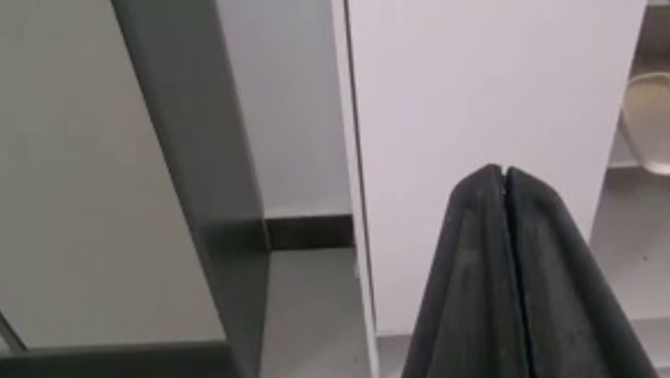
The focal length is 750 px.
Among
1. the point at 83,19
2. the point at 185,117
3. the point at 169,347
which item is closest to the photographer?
the point at 83,19

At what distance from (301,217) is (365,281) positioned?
39.7cm

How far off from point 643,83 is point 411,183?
1.287 feet

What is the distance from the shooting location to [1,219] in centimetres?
89.3

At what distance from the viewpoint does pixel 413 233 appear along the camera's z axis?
90.6cm

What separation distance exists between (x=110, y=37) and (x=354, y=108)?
0.750 feet

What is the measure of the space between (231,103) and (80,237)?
11.55 inches

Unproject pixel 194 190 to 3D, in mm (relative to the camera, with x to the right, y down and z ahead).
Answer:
(-156, 3, 886)

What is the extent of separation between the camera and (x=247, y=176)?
3.902ft

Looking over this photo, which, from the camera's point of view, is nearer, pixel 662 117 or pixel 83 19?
pixel 83 19

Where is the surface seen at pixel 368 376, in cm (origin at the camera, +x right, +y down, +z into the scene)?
(5.2, 29.9, 119.1)

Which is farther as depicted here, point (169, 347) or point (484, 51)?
point (169, 347)

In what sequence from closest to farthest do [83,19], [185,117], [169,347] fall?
[83,19], [185,117], [169,347]

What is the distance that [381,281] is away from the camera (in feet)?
3.19

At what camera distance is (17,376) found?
115.0 cm

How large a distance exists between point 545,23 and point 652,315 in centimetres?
55.8

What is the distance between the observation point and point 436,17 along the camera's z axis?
69.1 centimetres

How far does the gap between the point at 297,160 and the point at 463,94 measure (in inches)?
21.33

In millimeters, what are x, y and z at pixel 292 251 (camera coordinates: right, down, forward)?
(-74, 114, 1382)

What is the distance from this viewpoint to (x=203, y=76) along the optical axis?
0.96 metres

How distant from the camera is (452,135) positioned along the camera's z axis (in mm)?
794

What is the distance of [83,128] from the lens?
79.0cm

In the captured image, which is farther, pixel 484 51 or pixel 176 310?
pixel 176 310
